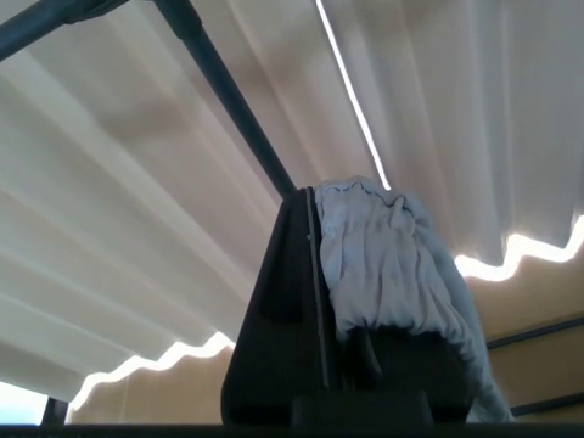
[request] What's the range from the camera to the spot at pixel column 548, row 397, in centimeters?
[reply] 93.5 cm, roughly.
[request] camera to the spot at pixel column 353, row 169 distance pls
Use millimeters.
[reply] Roughly 790 mm from the viewpoint.
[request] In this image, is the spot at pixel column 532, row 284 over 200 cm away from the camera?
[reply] No
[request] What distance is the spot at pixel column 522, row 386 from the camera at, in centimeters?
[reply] Close to 97.0 cm.
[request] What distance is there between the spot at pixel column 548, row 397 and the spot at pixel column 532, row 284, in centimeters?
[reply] About 28.3 cm, straight-line.
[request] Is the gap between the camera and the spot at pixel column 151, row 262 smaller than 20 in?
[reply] No
